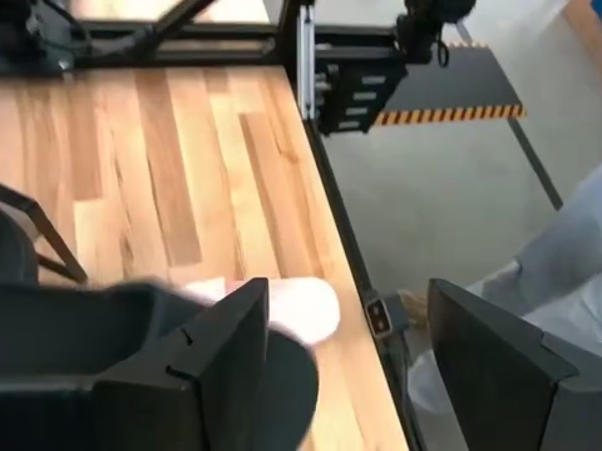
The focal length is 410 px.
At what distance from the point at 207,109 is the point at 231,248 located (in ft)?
0.716

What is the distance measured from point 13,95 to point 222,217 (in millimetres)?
307

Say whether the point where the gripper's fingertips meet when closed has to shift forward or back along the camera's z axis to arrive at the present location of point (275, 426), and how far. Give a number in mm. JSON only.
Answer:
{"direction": "forward", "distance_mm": 49}

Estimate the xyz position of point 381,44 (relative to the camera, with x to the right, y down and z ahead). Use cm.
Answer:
(14.7, -32.7, 72.8)

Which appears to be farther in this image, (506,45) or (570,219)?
(506,45)

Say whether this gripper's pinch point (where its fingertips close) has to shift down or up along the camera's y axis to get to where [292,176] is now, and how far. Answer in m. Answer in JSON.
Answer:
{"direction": "up", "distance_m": 0.090}

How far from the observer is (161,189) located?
524 millimetres

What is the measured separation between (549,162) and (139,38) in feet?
7.296

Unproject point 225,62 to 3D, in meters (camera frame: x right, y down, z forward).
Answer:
(-0.116, -0.251, 0.630)

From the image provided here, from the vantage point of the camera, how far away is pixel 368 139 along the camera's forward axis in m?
1.876

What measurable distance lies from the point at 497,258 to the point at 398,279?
51.6cm

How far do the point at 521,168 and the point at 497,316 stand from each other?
7.487 ft

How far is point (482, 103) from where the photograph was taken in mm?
2146

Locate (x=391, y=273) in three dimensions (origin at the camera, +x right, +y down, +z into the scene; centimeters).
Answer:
(36.3, 19.2, 160.1)

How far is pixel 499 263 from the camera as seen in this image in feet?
5.750

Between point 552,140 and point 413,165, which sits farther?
point 552,140

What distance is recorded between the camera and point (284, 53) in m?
0.647

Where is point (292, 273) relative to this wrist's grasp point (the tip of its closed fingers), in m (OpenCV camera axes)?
(-0.025, 0.041, 0.409)

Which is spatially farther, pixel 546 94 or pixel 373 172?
pixel 546 94

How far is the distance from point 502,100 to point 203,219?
220.2 centimetres

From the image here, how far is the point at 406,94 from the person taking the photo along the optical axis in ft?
6.618

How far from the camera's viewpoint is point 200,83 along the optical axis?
0.611 metres

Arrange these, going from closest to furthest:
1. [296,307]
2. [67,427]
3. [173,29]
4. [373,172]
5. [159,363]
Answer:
[67,427] → [159,363] → [296,307] → [173,29] → [373,172]

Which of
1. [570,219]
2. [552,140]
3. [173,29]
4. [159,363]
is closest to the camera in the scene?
[159,363]

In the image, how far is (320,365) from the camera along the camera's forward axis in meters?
0.476

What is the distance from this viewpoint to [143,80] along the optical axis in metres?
0.588

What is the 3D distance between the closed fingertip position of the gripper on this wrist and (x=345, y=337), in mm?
408
